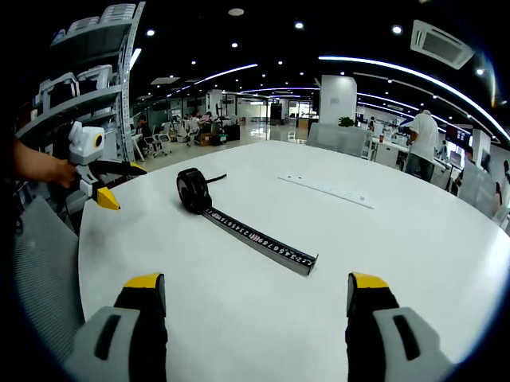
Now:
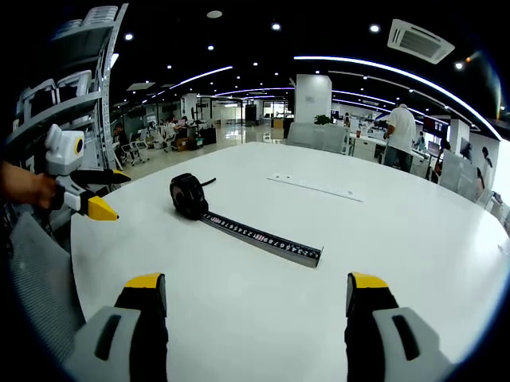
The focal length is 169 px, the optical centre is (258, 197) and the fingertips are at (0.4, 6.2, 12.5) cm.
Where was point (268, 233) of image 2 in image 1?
[263, 234]
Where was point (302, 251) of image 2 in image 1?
[295, 256]
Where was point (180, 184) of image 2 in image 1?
[185, 178]
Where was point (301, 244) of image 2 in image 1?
[295, 249]
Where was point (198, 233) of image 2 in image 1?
[198, 228]
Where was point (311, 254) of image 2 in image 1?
[304, 261]
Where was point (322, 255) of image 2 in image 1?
[316, 263]
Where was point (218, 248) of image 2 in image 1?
[214, 244]
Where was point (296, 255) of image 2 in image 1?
[289, 260]
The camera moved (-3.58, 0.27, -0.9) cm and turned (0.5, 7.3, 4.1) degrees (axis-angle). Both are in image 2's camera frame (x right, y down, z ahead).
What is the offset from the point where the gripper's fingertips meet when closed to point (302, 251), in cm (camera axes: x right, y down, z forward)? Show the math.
Match in image 1: (295, 256)
Lens distortion: small
With the camera's turn undone = (295, 256) rotated by (-0.5, -7.3, -4.1) degrees = (277, 254)
Disparity in x = 277 - 302 = -25 px
Pixels from centre = 277 - 258 = 19 px
Depth = (focal length · move right - pixels from centre · move ahead) / disparity = (169 · (-3.58) - 19 · (-0.9)) / (-25) = (-605.02 - (-17.1)) / (-25) = -587.92 / (-25) = 23.5 cm
Right of the camera ≈ 6.5 cm
Down from the camera ≈ 7.9 cm
From the fingertips = (right, down, depth) - fingertips = (6.5, 7.9, 23.5) - (0.4, 6.2, 12.5) = (6.1, 1.7, 11.0) cm
Between the fingers? no
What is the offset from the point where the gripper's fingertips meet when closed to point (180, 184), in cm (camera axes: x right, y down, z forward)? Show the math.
Match in image 1: (185, 178)
Lens distortion: small
With the camera's turn undone = (185, 178) rotated by (-0.5, -7.3, -4.1) degrees = (157, 185)
Disparity in x = 157 - 180 = -23 px
Pixels from centre = 157 - 258 = -101 px
Depth = (focal length · move right - pixels from centre · move ahead) / disparity = (169 · (-3.58) - (-101) · (-0.9)) / (-23) = (-605.02 - 90.9) / (-23) = -695.92 / (-23) = 30.3 cm
Right of the camera ≈ -15.2 cm
Down from the camera ≈ -2.6 cm
From the fingertips = (right, down, depth) - fingertips = (-15.2, -2.6, 30.3) - (0.4, 6.2, 12.5) = (-15.6, -8.8, 17.8) cm
Between the fingers? no
